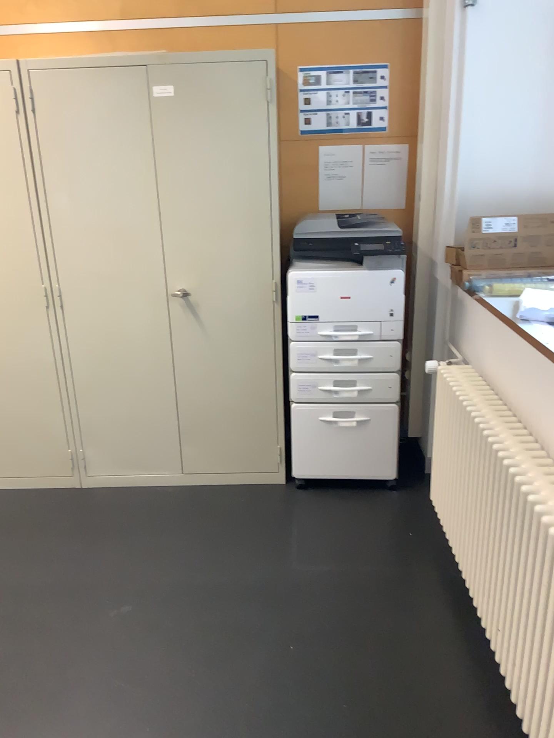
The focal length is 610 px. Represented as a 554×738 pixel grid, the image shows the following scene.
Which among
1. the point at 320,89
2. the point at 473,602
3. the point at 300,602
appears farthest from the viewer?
the point at 320,89

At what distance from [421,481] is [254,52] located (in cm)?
208

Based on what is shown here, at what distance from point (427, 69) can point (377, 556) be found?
2054 mm

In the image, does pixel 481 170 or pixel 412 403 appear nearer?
pixel 481 170

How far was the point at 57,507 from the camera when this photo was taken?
9.23 ft

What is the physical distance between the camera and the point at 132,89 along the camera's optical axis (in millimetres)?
2430

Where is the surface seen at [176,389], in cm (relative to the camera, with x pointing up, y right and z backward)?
(-13, -46, -284)

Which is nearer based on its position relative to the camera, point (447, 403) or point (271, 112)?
point (447, 403)

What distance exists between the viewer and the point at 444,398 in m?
2.27

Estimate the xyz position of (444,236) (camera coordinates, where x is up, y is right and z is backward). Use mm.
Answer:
(557, 753, -2744)

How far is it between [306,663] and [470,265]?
1.65 metres

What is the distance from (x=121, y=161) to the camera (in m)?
2.52

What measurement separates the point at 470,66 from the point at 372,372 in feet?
4.30

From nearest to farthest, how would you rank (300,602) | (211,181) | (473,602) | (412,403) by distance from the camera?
(473,602) → (300,602) → (211,181) → (412,403)

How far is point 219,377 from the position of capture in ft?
9.25

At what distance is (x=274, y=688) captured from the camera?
1812mm

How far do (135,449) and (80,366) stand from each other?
18.8 inches

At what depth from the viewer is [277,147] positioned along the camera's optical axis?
2.96m

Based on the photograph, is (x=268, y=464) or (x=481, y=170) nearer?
(x=481, y=170)

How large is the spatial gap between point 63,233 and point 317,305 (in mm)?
1126

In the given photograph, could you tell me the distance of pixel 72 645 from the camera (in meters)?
2.00

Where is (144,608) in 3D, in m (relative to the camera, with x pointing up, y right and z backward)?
(-0.87, -0.46, -2.16)

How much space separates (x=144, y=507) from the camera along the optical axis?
280cm
